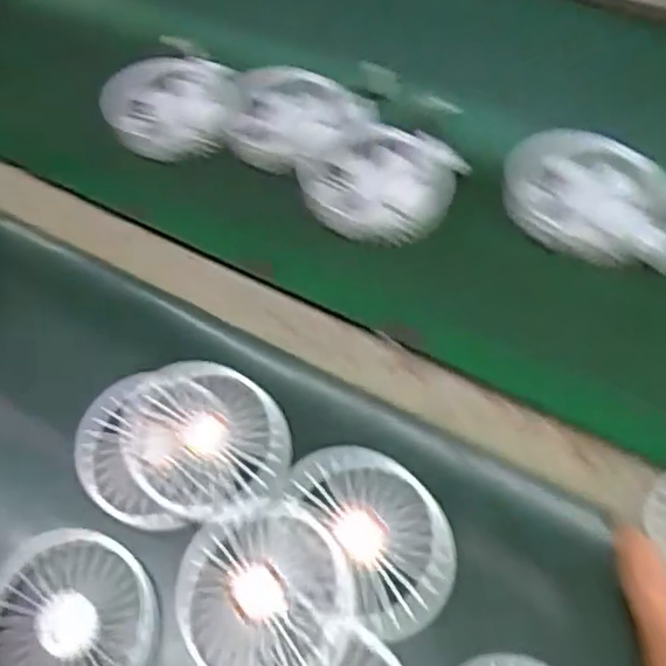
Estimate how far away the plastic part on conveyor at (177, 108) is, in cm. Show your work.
Edge pixels: (98, 103), (239, 103)
Physical size ≈ 11.4 cm
Size in the image = 239 − 98 = 141 px
Focal length ≈ 690 px
Depth = focal length × physical size ÷ size in the image = 690 × 11.4 ÷ 141 = 55.8 cm
